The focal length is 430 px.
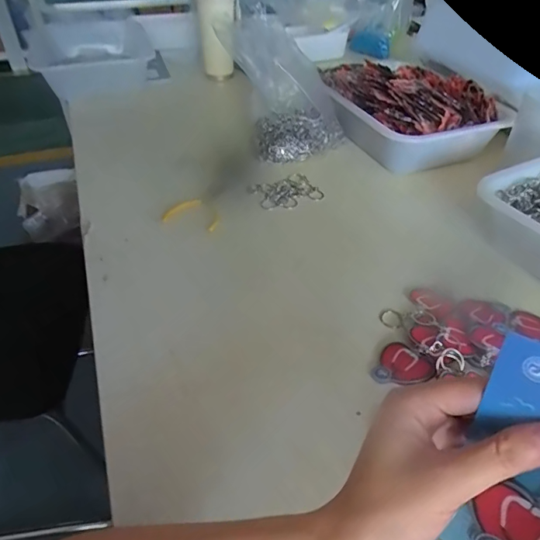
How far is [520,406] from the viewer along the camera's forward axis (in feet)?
0.64

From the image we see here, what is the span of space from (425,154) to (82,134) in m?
0.57

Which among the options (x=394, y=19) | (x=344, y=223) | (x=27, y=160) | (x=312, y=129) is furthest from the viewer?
(x=27, y=160)

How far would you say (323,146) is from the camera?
722 millimetres

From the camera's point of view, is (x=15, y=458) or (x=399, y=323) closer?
(x=399, y=323)

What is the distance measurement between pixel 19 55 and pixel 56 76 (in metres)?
1.61

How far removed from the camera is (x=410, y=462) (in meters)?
0.20

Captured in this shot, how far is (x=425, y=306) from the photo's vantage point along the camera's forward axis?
1.598 ft

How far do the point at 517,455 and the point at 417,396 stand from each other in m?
0.05

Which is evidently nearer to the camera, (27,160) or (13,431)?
(13,431)

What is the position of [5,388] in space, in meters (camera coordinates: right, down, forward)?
(-0.439, 0.196, 0.722)

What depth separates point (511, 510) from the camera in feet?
0.68

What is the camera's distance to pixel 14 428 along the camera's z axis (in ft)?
3.83

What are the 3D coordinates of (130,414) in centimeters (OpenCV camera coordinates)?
(-12.4, 12.8, 38.6)

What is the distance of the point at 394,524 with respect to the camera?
0.640 feet

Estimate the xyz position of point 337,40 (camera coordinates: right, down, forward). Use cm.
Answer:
(17.5, -59.7, 113.2)

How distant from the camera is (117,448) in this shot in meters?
0.36

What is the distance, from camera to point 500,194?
550 millimetres

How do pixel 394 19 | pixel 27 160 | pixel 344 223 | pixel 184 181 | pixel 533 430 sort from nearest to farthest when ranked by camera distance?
pixel 533 430, pixel 344 223, pixel 184 181, pixel 394 19, pixel 27 160

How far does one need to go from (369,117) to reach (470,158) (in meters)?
0.19

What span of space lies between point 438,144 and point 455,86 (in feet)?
0.59

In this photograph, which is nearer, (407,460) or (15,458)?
(407,460)

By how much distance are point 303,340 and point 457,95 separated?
56.4cm
